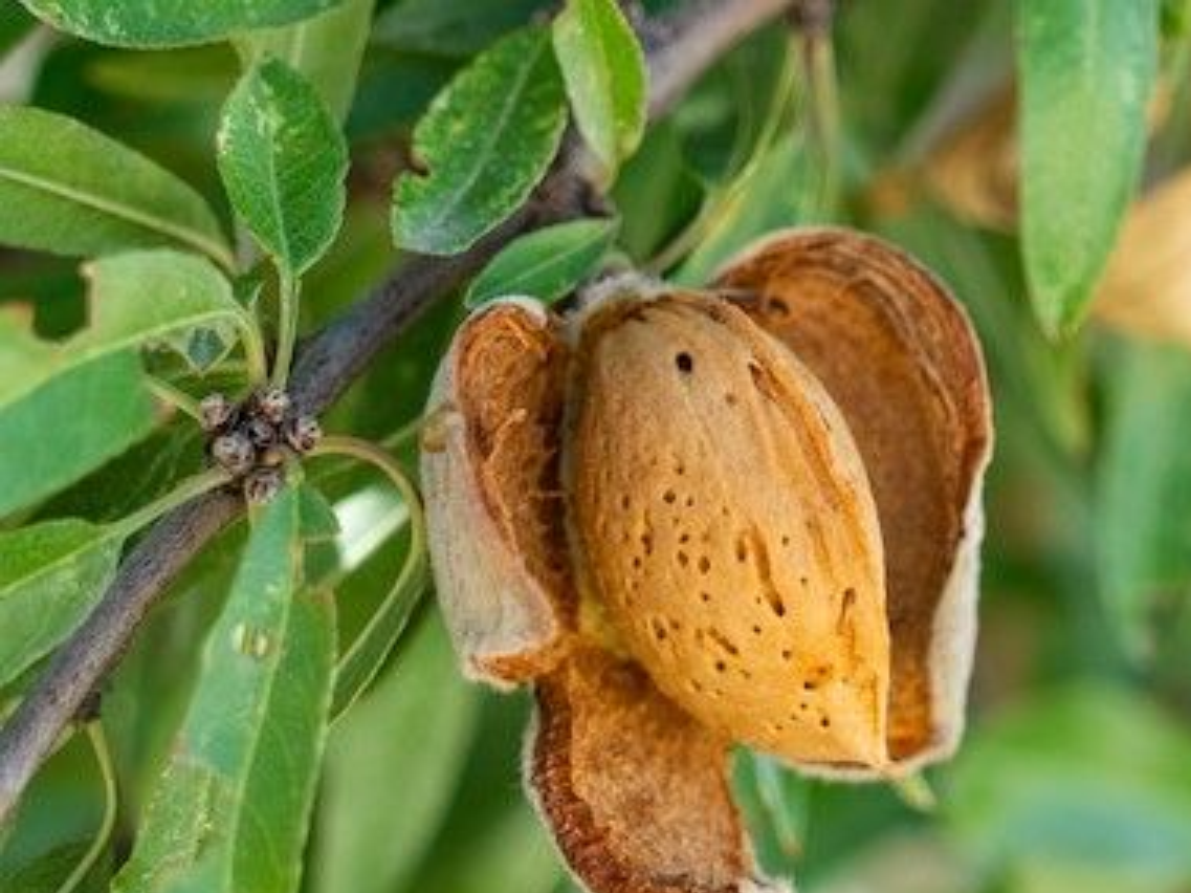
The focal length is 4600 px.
The segment joining the almond at (x=711, y=545) and the tan husk interior at (x=887, y=419) has a length of 2.6 centimetres.
Lengthwise, the tan husk interior at (x=887, y=419) comes in at around 3.6 centimetres.
